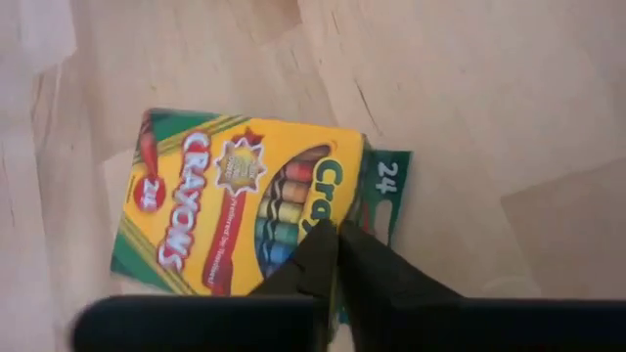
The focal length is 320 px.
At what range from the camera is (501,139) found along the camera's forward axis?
0.354ft

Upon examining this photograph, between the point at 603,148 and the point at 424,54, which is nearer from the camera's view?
the point at 603,148

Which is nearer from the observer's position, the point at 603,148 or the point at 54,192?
the point at 603,148

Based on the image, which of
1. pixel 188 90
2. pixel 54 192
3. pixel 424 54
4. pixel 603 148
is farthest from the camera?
pixel 54 192

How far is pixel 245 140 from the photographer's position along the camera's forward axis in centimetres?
11.3

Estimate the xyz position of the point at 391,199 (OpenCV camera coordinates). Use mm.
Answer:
(30, 8, 116)

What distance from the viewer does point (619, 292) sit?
9.3 cm

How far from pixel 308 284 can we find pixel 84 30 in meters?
0.22

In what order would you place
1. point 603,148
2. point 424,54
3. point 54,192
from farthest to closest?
point 54,192
point 424,54
point 603,148

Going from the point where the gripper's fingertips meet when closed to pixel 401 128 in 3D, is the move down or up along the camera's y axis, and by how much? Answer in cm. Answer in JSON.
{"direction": "up", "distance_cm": 3.8}

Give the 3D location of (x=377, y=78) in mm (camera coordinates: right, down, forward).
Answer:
(27, -40, 125)

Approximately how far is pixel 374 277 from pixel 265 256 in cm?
4.6

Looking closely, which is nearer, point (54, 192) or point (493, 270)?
point (493, 270)

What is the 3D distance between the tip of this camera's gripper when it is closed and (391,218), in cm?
2.1

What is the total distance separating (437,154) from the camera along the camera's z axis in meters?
0.11

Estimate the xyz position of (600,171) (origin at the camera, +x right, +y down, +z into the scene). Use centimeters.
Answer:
(9.1, -0.2, 9.8)

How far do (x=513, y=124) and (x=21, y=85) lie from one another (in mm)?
276

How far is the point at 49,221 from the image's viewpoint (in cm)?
17.6

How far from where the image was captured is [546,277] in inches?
3.88

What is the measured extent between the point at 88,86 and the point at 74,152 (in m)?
0.04

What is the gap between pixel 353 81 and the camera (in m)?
0.13

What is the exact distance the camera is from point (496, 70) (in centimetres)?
11.1

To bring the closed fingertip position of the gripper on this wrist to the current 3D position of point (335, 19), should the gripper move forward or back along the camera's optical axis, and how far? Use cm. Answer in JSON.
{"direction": "forward", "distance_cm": 2.6}

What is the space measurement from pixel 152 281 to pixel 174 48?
4.62 inches

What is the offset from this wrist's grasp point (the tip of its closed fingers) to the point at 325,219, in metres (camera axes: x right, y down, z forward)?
(-0.006, -0.006, -0.009)

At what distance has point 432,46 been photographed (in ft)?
0.39

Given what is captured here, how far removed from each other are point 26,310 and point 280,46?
0.643 ft
